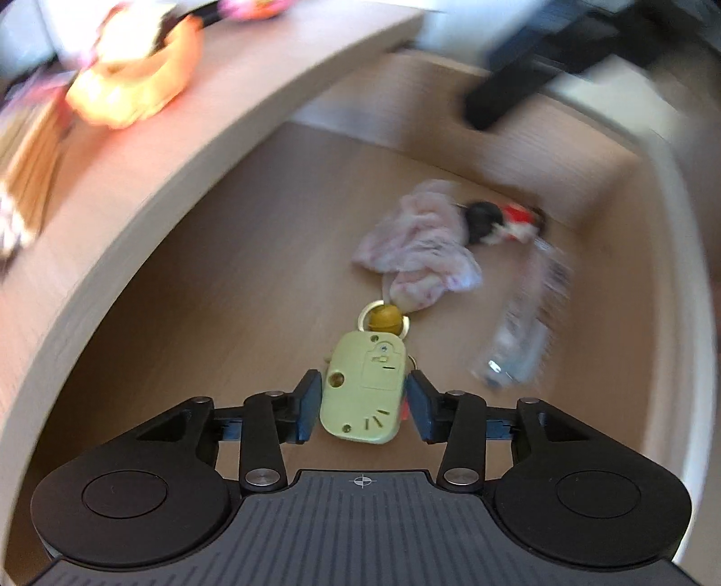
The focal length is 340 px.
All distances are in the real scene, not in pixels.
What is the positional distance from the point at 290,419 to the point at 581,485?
78 mm

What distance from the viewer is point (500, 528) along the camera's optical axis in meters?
0.04

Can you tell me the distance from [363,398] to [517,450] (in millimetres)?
69

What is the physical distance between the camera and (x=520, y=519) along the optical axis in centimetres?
4.4

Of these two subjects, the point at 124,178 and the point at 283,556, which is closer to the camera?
the point at 283,556

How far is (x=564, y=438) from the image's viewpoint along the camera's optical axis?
0.07m

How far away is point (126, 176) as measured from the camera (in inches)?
3.40

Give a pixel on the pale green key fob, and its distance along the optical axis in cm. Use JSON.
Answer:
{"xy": [364, 388], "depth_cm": 13.2}

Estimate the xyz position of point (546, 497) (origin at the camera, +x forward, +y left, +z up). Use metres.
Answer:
(0.048, -0.036, -0.038)

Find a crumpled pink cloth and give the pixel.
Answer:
[419,253]

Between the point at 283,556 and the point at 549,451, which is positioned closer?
the point at 283,556

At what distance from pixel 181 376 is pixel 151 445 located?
12.7 cm

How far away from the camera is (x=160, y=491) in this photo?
0.156ft

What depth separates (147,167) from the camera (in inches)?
3.47

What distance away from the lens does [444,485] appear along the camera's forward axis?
0.06 metres

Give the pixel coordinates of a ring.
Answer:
[362,316]

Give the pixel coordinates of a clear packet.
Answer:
[523,334]

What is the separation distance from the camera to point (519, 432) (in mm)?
77

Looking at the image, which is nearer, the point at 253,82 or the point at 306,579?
the point at 306,579

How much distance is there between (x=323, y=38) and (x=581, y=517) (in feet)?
0.73

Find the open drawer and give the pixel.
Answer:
[189,289]

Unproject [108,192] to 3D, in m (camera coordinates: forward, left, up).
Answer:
(0.083, 0.085, 0.035)
